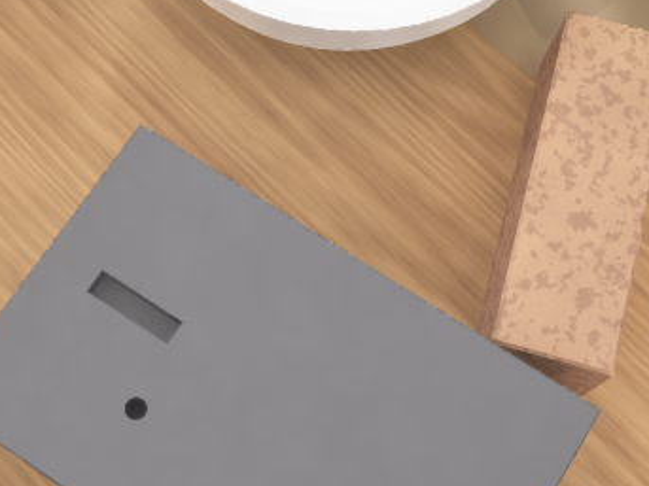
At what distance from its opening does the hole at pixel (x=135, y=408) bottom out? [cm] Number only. 1.0
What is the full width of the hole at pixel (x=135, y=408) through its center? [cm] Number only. 0.5
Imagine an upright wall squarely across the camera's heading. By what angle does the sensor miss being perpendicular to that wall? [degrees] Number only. 18
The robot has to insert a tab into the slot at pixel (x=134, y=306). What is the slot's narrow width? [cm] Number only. 0.6
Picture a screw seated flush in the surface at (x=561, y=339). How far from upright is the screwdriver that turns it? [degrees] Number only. 0
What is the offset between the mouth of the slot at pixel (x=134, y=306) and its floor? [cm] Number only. 0.5
